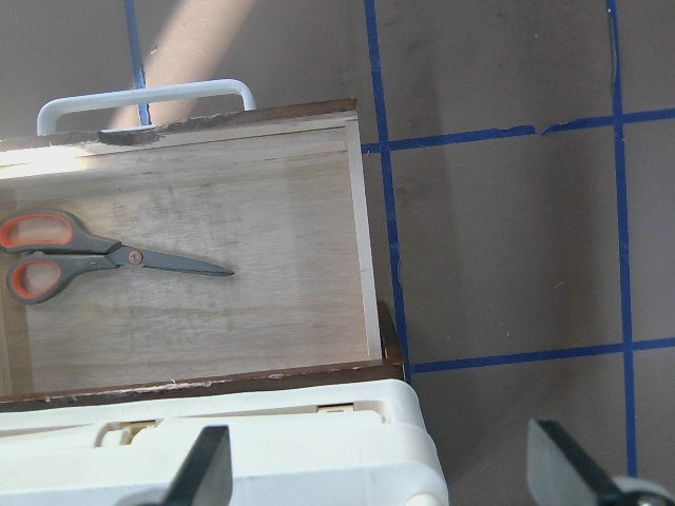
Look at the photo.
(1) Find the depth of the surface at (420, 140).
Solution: Around 49.5 cm.
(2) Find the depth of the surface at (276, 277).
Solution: Around 39.4 cm.
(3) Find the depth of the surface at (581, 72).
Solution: Around 48.2 cm.
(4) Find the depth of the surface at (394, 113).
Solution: Around 49.3 cm.
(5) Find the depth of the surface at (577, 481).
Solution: Around 11.5 cm.
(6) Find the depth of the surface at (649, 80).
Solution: Around 48.1 cm.
